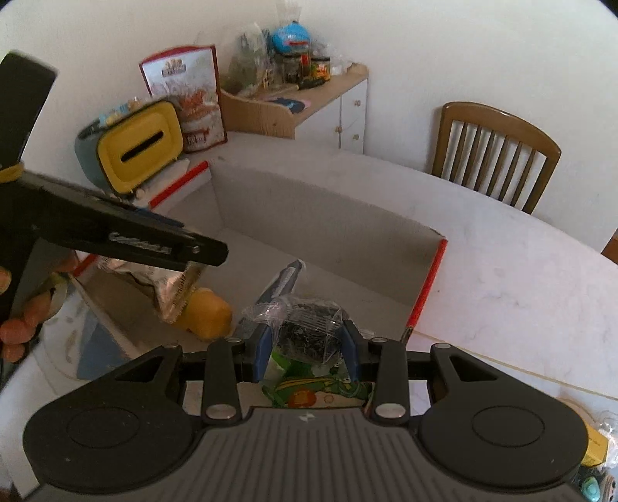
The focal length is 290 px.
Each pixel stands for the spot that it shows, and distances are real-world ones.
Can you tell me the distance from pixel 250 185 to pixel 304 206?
69 millimetres

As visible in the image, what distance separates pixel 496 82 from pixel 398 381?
1.107m

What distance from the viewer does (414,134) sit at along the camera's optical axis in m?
1.018

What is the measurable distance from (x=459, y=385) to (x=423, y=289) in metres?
0.139

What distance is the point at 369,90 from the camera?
0.970 m

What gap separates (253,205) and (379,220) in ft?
0.501

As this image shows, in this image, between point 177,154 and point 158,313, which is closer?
point 158,313

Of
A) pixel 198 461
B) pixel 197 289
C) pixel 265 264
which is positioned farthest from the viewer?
pixel 265 264

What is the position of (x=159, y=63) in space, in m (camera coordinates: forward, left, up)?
(0.418, 0.287, 0.380)

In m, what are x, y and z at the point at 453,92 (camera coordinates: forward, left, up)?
(0.818, -0.532, 0.598)

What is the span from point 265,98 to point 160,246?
0.701 metres

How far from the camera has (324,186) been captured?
452mm

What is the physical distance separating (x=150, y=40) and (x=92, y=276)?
0.621 metres

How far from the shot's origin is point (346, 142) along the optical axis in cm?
92.3

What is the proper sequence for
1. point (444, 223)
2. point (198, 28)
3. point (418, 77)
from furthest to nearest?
point (418, 77), point (198, 28), point (444, 223)

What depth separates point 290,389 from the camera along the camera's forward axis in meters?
0.213

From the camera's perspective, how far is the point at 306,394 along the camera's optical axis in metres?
0.206

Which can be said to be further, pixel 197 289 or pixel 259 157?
pixel 259 157

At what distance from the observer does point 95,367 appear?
25.2 centimetres

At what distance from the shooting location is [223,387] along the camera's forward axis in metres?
0.066

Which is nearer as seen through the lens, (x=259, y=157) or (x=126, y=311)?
(x=126, y=311)

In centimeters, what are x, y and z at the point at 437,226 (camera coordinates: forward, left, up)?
(38.5, -19.0, 4.5)

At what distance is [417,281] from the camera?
0.265 meters
